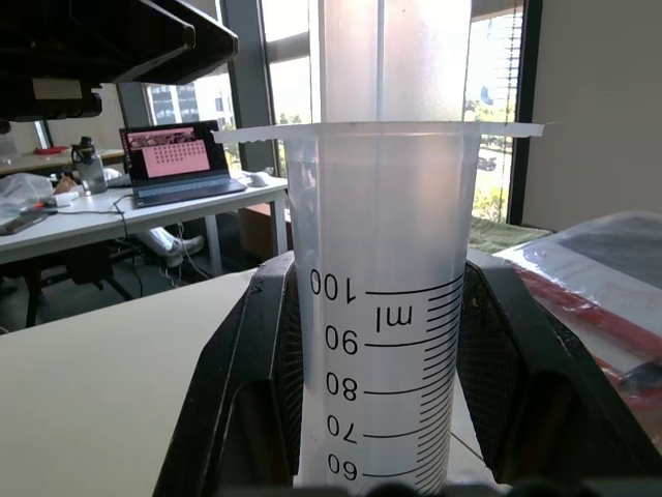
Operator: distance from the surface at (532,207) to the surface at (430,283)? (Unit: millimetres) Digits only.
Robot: 949
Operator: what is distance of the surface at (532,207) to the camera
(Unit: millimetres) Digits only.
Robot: 907
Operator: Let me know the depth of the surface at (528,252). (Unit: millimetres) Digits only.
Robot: 388
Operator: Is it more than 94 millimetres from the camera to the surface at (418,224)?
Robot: Nope
